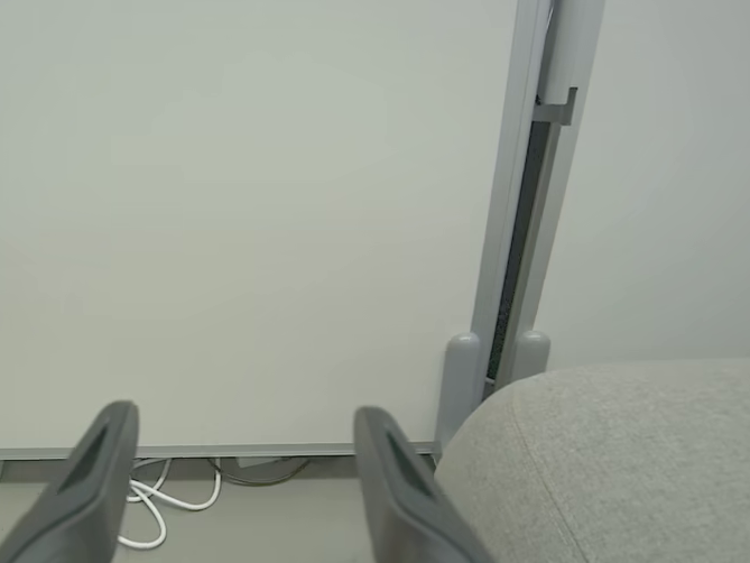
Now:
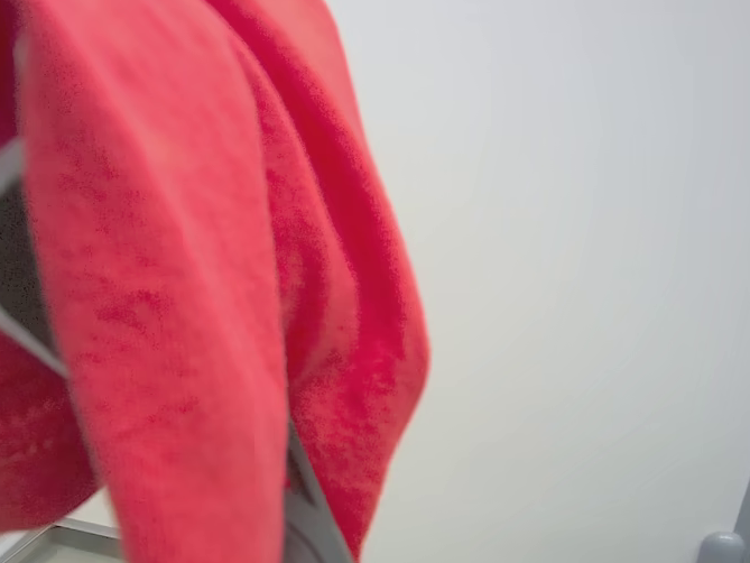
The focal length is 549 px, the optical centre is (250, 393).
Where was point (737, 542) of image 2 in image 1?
[473, 340]
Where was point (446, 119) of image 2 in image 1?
out of view
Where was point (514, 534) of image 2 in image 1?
[291, 370]
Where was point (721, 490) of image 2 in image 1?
[457, 295]
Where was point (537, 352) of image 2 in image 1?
[280, 179]
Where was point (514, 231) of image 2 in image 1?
[235, 44]
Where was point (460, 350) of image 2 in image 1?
[207, 186]
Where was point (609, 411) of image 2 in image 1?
[353, 231]
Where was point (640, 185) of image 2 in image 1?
out of view
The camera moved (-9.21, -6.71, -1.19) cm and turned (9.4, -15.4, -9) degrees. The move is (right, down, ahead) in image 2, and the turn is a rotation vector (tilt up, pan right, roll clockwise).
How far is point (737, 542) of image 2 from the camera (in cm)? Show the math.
Same point in image 1: (473, 340)
Lens distortion: too large to triangulate
Depth by eye ≈ 56.8 cm
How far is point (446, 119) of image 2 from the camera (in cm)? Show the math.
Same point in image 1: out of view, so can't triangulate
Depth by eye ≈ 53.3 cm
